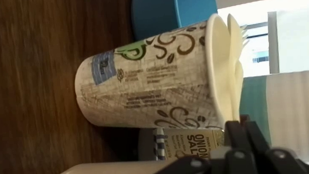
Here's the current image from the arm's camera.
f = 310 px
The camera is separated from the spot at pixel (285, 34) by 56.7in.
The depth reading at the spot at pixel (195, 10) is 17.4in.
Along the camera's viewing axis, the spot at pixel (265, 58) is 57.7in out.
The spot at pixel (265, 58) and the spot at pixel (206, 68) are 54.0in apart.
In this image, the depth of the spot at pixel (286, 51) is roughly 54.4in.
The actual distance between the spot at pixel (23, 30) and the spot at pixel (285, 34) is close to 56.2in.
